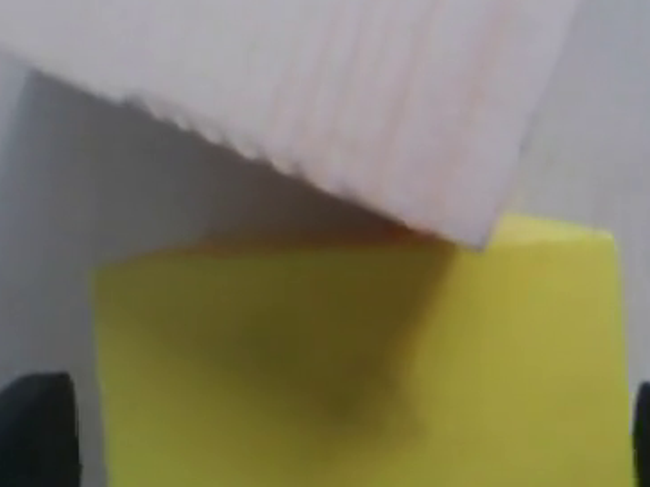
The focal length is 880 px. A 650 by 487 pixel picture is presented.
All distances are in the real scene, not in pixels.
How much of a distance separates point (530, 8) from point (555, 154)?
0.084 metres

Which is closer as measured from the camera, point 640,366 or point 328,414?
point 328,414

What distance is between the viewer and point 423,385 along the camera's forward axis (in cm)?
9.7

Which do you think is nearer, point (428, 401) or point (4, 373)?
point (428, 401)

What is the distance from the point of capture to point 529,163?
6.11 inches

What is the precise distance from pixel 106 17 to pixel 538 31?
0.037 metres

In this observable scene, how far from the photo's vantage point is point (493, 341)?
0.096 m

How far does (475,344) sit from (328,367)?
0.016m

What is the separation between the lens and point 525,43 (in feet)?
0.245

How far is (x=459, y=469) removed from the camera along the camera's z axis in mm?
97

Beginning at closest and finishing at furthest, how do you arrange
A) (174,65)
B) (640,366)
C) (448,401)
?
(174,65) → (448,401) → (640,366)

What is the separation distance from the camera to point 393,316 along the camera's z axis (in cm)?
9.7

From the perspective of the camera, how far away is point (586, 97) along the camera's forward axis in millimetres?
154

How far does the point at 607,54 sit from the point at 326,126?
95mm

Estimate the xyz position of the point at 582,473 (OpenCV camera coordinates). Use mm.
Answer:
(28, 25, 96)

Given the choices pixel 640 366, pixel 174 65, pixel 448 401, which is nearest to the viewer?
pixel 174 65

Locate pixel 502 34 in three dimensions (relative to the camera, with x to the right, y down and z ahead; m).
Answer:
(0.015, -0.018, 0.074)

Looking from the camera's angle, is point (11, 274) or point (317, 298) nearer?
point (317, 298)

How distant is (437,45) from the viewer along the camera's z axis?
0.244ft

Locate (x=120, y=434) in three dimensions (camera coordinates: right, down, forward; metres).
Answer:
(-0.022, 0.021, 0.099)

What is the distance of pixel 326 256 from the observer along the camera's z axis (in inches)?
3.81

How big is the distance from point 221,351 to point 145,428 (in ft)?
0.039

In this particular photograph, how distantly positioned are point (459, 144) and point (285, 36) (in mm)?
18
